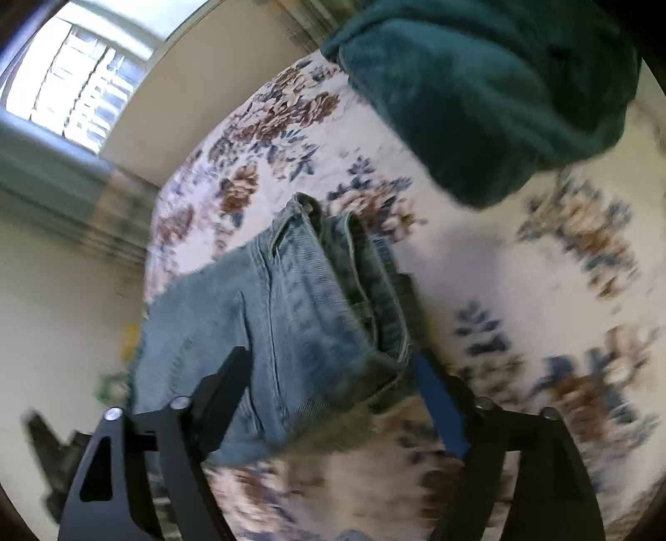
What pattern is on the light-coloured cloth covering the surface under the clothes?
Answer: It has clusters of brown flowers with dark bluish leaves on a pale background.
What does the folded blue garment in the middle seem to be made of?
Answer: Denim fabric
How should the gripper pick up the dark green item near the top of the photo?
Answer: Pinch a thick fold of the soft fabric firmly and lift it slowly so it doesn't drag the bedding along.
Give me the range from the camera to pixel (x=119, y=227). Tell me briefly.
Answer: The distance from the camera to pixel (x=119, y=227) is 118.8 cm.
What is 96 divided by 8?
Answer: 12
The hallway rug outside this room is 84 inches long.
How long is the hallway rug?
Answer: The hallway rug is 84 inches long.
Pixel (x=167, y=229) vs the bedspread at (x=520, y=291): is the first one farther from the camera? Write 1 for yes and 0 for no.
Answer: 1
